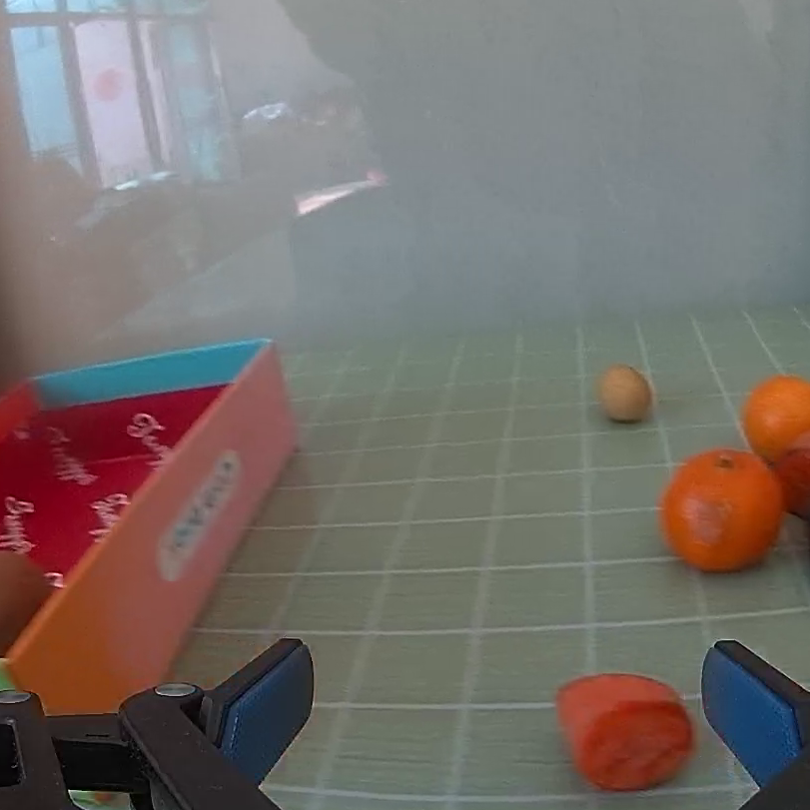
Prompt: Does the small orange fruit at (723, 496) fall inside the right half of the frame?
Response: Yes.

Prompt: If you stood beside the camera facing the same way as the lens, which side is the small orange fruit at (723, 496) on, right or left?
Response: Right.

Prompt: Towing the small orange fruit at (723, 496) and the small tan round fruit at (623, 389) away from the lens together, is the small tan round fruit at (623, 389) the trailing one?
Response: No.

